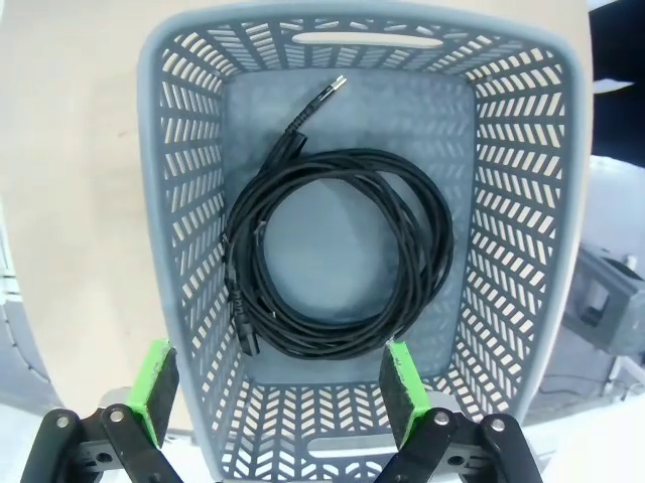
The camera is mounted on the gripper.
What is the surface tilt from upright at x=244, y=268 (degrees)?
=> 32
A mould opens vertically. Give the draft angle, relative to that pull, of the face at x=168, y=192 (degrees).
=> 2
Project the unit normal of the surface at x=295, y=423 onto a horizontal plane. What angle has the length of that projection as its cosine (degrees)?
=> 3
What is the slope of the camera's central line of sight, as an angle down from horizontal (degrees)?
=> 73
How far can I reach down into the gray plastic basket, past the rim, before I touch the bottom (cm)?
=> 12
